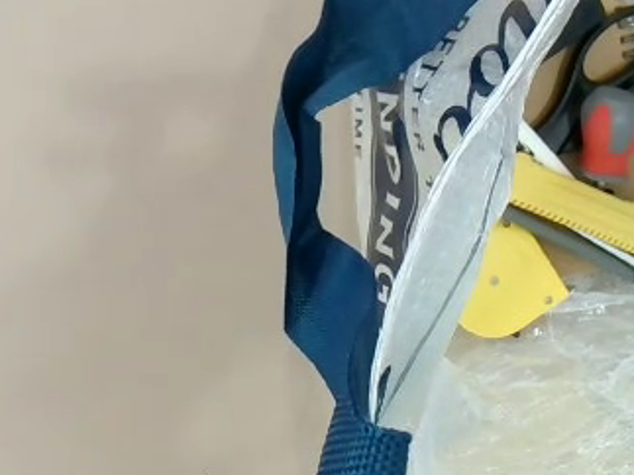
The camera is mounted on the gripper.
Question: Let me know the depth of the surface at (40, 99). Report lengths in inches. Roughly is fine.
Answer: about 14 inches

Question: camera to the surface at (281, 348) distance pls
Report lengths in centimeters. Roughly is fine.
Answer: about 38 centimeters

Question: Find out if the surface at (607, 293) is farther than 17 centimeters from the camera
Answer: yes

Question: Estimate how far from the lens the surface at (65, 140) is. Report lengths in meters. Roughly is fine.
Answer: about 0.35 meters

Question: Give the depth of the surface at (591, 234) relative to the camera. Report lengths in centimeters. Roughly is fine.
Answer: about 35 centimeters

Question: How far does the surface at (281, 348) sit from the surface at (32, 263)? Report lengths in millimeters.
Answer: about 142 millimeters

